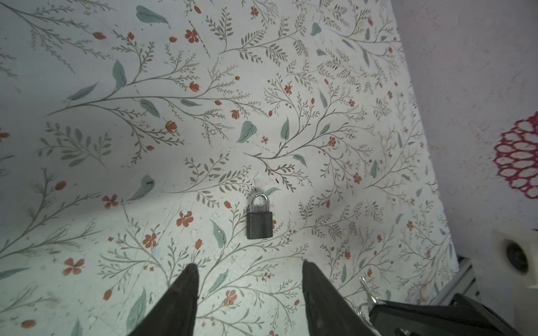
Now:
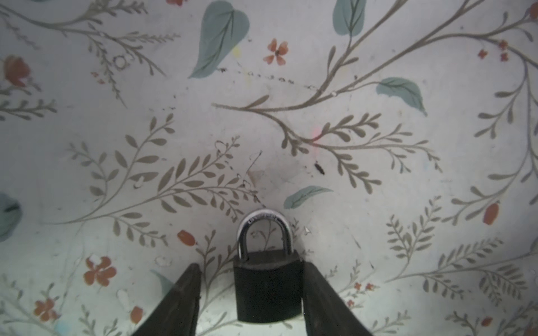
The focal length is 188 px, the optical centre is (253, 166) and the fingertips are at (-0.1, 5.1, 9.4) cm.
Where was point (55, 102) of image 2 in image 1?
[184, 141]
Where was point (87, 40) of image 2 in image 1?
[202, 122]
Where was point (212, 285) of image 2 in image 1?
[235, 228]
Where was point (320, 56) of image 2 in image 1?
[277, 143]
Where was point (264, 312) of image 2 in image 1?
[260, 233]
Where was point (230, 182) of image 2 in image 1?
[246, 182]
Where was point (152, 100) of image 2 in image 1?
[222, 147]
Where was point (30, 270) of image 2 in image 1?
[149, 216]
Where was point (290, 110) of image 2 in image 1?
[268, 159]
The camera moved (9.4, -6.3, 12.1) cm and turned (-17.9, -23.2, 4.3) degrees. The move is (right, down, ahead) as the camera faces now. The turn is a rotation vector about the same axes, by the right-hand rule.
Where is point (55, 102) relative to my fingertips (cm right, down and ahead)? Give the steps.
Same point in image 1: (184, 141)
Lens distortion: small
With the camera's turn undone = (184, 141) rotated by (17.9, 23.2, -4.3) degrees = (257, 82)
Shift in x = 257 - 55 = 202 px
Pixels from centre = 257 - 253 = 4 px
Depth = (focal length * move right - pixels from centre * move ahead) / shift = (188 * 9.4 - 4 * 12.1) / 202 = (1767.2 - 48.4) / 202 = 1718.8 / 202 = 8.5 cm
Right of the camera ≈ -8.9 cm
Down from the camera ≈ -2.7 cm
From the fingertips = (right, down, depth) - fingertips = (-8.9, -2.7, 8.5) - (-0.1, 5.1, 9.4) = (-8.8, -7.8, -0.9) cm
Between the fingers? no
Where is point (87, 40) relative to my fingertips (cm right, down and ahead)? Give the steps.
Same point in image 1: (202, 122)
Lens distortion: small
With the camera's turn undone = (202, 122) rotated by (17.9, 23.2, -4.3) degrees = (273, 56)
Shift in x = 273 - 87 = 186 px
Pixels from centre = 273 - 253 = 20 px
Depth = (focal length * move right - pixels from centre * move ahead) / shift = (188 * 9.4 - 20 * 12.1) / 186 = (1767.2 - 242) / 186 = 1525.2 / 186 = 8.2 cm
Right of the camera ≈ -7.3 cm
Down from the camera ≈ -5.2 cm
From the fingertips = (right, down, depth) - fingertips = (-7.3, -5.2, 8.2) - (-0.1, 5.1, 9.4) = (-7.2, -10.3, -1.2) cm
Between the fingers? no
